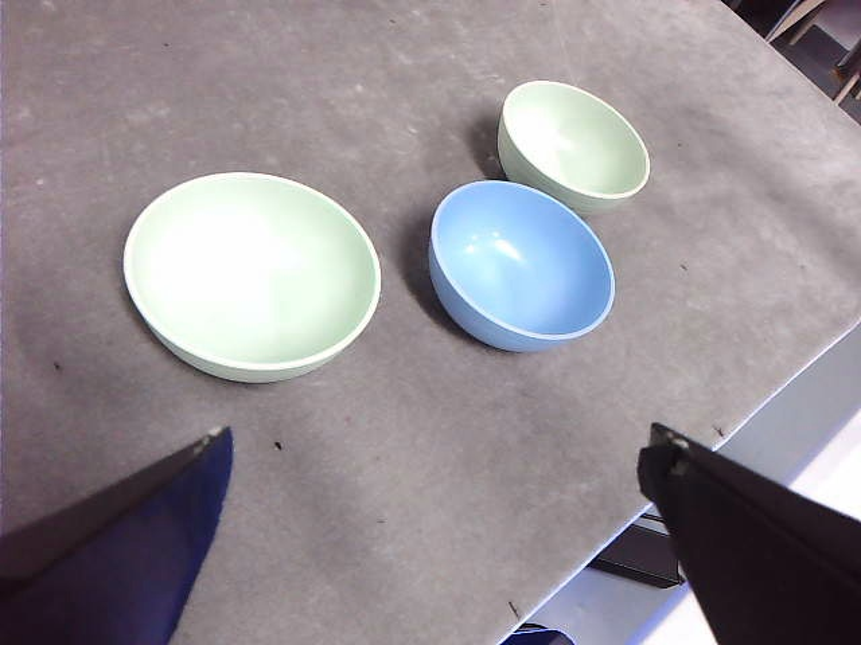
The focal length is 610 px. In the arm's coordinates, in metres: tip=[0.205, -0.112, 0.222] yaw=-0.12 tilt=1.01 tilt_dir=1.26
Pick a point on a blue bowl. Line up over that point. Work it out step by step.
Blue bowl: pixel (523, 264)
Going straight down, the gripper lands at: (313, 630)
Error right in the picture: about 0.132 m
Error up in the picture: about 0.263 m
Picture right, in the arm's axes = (cos(yaw), sin(yaw)) = (cos(-0.12), sin(-0.12)) = (0.993, -0.120)
Picture up, in the arm's axes = (-sin(yaw), cos(yaw)) = (0.120, 0.993)
Move = error right * picture right + error up * picture up = 0.132 * (0.993, -0.120) + 0.263 * (0.120, 0.993) = (0.163, 0.245) m
Goal = tip + move = (0.205, -0.112) + (0.163, 0.245) = (0.368, 0.133) m
Length of the move = sqrt(0.163^2 + 0.245^2) = 0.294 m
Lined up to begin with (within 0.02 m)? 0.294 >= 0.02, so no
